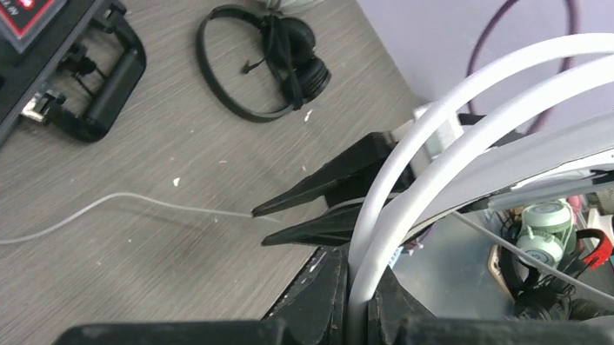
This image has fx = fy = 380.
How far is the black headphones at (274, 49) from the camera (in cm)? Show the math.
Real span ≈ 16.2 cm
Edge pixels: (207, 81), (312, 33)
Span in pixels = sqrt((312 - 207)^2 + (81 - 33)^2) = 115 px
Depth = focal length * real span / span in pixels = 380 * 16.2 / 115 = 53.5 cm
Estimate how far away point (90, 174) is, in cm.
37.6
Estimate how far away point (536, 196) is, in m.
0.51
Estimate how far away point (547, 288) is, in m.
0.90
